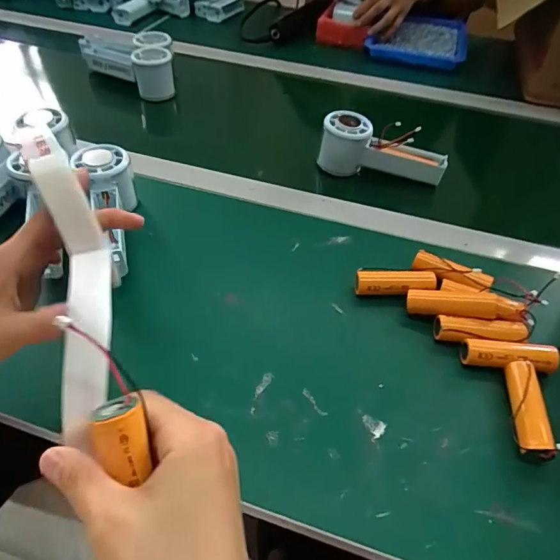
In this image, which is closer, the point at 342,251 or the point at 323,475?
the point at 323,475

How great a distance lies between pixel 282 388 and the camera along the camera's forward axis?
1.148 ft

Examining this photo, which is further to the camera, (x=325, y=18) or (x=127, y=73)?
(x=325, y=18)

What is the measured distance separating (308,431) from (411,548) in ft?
0.32

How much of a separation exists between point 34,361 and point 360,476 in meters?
0.26

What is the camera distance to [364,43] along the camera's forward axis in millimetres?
765

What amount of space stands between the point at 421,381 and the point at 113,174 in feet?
1.13

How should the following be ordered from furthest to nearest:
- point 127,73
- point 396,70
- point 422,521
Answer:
point 396,70 → point 127,73 → point 422,521

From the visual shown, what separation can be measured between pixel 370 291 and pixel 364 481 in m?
0.16

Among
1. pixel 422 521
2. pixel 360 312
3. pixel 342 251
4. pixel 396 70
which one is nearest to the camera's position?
pixel 422 521

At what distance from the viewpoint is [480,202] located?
0.90m

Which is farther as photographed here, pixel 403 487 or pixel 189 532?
pixel 403 487

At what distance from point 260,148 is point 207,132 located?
137 millimetres

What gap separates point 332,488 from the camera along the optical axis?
0.991 feet

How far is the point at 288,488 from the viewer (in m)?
0.30

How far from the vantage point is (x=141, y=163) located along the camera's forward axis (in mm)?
549

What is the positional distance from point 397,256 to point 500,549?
0.26 metres

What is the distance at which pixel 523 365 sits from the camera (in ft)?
1.14

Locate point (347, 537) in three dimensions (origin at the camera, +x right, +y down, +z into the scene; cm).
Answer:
(4.3, 16.3, 28.3)

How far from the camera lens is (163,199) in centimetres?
49.9

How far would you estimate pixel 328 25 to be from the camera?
79.3cm

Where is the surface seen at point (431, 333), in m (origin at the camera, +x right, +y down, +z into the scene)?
(0.133, 0.047, 0.390)

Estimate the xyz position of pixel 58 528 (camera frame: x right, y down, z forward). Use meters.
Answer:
(-0.203, 0.228, 0.409)
